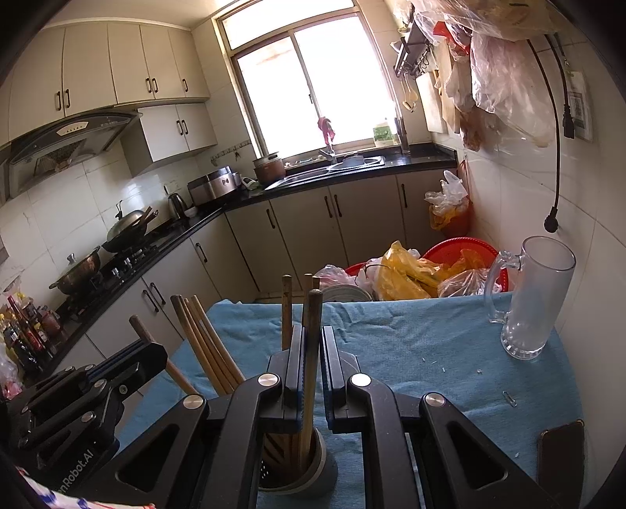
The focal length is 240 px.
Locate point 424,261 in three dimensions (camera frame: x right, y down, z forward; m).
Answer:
(0.373, -0.031, 0.715)

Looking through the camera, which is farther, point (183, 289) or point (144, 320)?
point (183, 289)

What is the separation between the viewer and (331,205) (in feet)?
4.217

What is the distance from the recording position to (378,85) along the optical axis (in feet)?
4.252

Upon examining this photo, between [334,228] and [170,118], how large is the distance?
1429 millimetres

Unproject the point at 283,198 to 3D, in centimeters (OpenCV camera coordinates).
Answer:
(-14.8, -41.6, 134.0)

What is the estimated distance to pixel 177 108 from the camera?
130.0 centimetres

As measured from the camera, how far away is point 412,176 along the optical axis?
3.496 ft

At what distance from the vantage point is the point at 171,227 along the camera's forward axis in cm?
145.5

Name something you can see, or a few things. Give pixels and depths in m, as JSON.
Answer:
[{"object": "holder", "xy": [325, 466], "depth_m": 0.158}, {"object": "tabletop", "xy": [411, 337], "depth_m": 0.329}]

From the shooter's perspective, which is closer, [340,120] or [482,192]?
[482,192]

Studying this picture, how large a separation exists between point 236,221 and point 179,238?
0.452m

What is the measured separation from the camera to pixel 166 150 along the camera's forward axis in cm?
127.0

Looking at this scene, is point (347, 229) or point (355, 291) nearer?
point (355, 291)

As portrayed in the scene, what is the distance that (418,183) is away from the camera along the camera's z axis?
107.5cm

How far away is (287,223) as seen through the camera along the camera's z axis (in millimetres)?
1428

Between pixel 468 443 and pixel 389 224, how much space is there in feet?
4.287

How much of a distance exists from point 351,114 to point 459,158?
0.959 m
